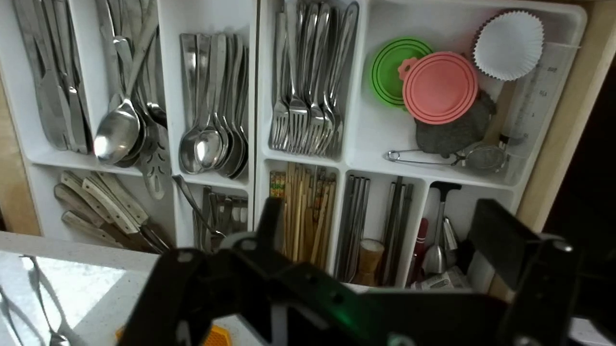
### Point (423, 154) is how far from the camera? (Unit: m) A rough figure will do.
0.50 m from the camera.

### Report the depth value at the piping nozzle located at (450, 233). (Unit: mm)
Approximately 533 mm.

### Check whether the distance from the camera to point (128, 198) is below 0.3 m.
No

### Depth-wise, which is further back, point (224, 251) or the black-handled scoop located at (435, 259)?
The black-handled scoop located at (435, 259).

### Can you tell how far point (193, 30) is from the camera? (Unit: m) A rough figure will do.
It's about 0.48 m away.

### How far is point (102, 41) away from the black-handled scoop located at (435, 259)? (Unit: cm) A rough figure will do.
Straight line: 59 cm.

